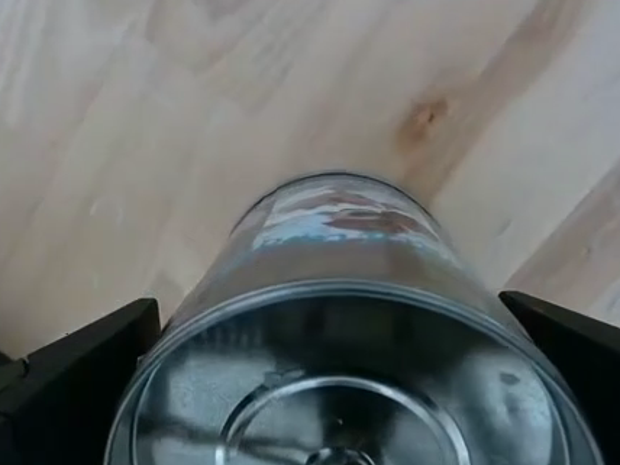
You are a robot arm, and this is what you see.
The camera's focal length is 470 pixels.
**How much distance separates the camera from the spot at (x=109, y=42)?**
~13.7 centimetres

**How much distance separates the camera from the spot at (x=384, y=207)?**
~11.4 centimetres

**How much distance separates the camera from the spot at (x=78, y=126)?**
~14.6 centimetres

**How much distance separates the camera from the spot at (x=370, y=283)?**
~6.7 centimetres

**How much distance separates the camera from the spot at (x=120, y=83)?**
~14.0 centimetres

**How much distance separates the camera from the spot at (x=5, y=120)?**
~14.5 centimetres

